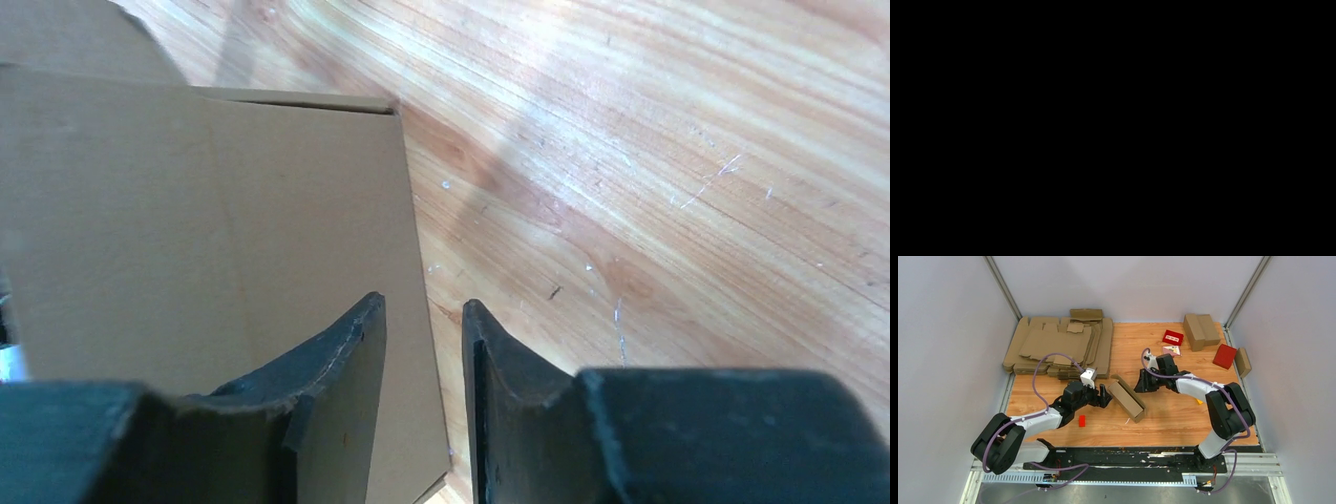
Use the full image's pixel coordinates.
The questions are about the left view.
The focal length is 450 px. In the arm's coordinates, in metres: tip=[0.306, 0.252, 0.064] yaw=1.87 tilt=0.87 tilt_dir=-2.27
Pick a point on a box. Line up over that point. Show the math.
Box: pixel (210, 220)
Going straight down, the gripper lands at: (491, 274)
Error right in the picture: about -0.043 m
Error up in the picture: about 0.030 m
Picture right, in the arm's axes = (cos(yaw), sin(yaw)) = (cos(1.87), sin(1.87)) = (-0.295, 0.956)
Picture up, in the arm's axes = (-sin(yaw), cos(yaw)) = (-0.956, -0.295)
Move = error right * picture right + error up * picture up = -0.043 * (-0.295, 0.956) + 0.030 * (-0.956, -0.295) = (-0.016, -0.050) m
Goal = tip + move = (0.306, 0.252) + (-0.016, -0.050) = (0.290, 0.202) m
Length of the move = sqrt((-0.016)^2 + (-0.050)^2) = 0.052 m
Lined up before moving (within 0.02 m)? 0.052 >= 0.02, so no
